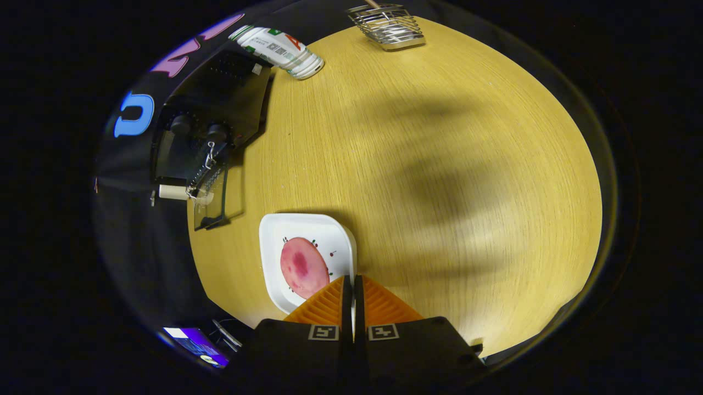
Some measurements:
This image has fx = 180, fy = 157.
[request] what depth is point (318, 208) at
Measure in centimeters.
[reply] That's 19.9 cm.
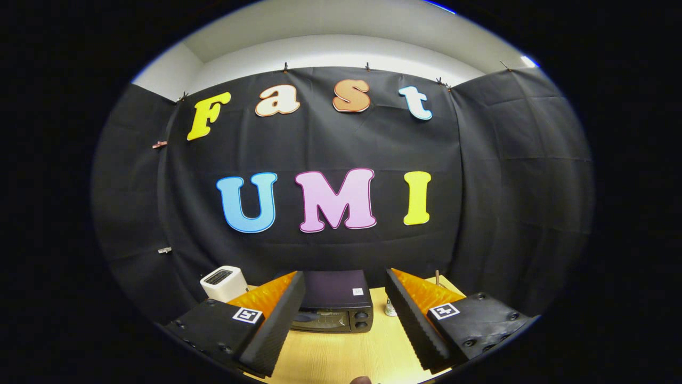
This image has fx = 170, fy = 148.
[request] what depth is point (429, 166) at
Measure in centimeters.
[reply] That's 91.5 cm.
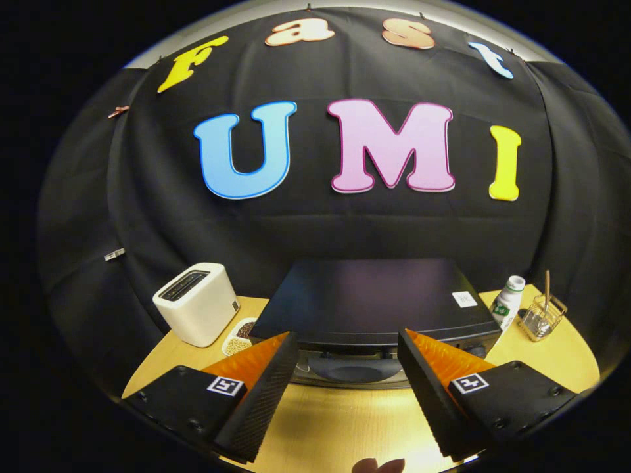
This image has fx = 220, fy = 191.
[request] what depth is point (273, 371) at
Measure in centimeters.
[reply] That's 8.9 cm.
